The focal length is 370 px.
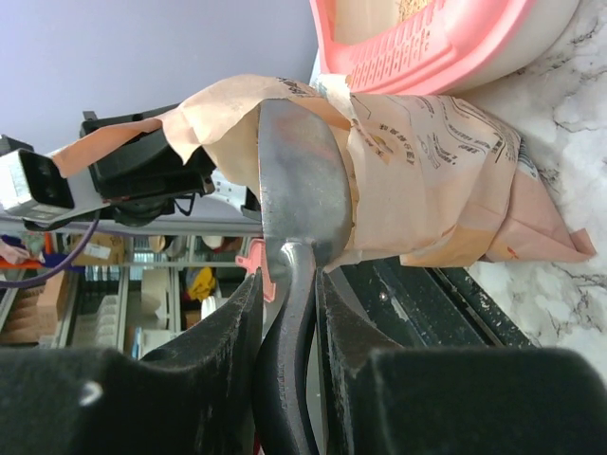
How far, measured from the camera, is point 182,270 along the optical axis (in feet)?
9.323

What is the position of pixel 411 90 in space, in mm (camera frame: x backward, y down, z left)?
(-304, -114, -86)

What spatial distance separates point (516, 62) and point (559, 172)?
0.088 meters

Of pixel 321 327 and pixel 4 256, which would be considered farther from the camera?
pixel 4 256

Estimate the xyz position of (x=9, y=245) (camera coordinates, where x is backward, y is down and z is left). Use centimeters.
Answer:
(-216.1, 9.7, 174.5)

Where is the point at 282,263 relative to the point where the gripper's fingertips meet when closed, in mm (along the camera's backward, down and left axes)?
(-2, -6, 4)

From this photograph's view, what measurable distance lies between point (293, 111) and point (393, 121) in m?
0.080

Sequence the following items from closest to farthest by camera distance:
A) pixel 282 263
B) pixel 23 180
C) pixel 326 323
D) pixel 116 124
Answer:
pixel 326 323 → pixel 282 263 → pixel 23 180 → pixel 116 124

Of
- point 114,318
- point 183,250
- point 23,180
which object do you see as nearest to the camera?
point 23,180

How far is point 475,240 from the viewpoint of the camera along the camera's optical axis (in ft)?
0.853

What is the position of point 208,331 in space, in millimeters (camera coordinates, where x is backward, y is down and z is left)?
(-87, 24, 23)

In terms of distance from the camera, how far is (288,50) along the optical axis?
0.703m

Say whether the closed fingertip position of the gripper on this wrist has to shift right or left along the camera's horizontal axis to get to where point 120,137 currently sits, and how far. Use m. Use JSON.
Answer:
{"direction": "left", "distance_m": 0.131}

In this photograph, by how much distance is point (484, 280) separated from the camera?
33.5cm

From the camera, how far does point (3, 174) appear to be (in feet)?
0.811

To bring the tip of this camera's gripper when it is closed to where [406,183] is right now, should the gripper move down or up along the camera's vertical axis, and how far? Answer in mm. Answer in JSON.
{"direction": "up", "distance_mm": 45}

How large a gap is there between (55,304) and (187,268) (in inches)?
34.72

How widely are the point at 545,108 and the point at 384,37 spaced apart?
149mm

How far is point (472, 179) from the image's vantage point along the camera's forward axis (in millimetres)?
235

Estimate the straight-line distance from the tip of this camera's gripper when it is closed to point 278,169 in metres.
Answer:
0.046

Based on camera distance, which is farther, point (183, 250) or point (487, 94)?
point (183, 250)

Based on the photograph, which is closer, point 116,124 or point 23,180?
point 23,180

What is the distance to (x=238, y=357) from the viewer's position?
8.9cm

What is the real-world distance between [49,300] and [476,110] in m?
2.558

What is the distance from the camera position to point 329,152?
0.168 metres

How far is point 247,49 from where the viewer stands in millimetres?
682

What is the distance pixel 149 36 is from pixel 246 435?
27.45 inches
